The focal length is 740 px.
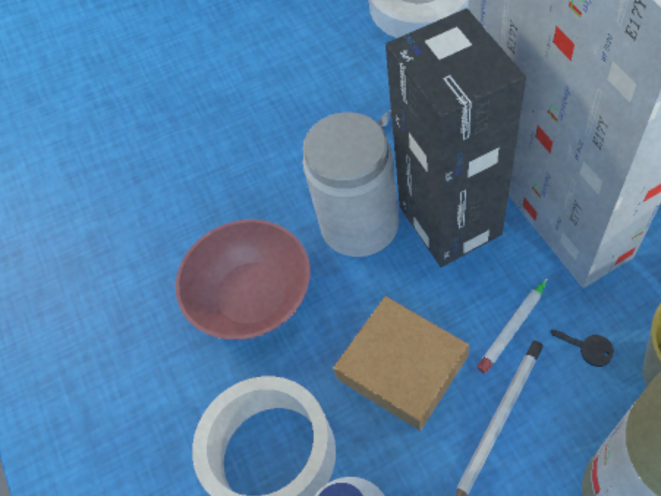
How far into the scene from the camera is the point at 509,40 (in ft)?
1.728

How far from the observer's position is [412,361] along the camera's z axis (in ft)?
1.888

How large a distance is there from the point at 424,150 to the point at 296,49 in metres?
0.313

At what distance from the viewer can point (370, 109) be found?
2.422 feet

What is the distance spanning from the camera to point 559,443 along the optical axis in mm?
557

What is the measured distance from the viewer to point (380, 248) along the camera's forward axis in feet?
2.133

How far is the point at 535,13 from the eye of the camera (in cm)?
47.6

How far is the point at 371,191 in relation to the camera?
570 mm

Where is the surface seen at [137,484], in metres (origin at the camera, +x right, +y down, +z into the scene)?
(-0.143, 0.179, 0.590)

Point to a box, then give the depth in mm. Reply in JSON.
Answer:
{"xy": [402, 363], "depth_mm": 576}

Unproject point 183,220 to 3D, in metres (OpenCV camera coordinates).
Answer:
(-0.131, -0.025, 0.701)

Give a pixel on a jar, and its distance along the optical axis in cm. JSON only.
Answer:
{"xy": [352, 182], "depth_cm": 55.7}

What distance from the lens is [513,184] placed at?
0.646 m
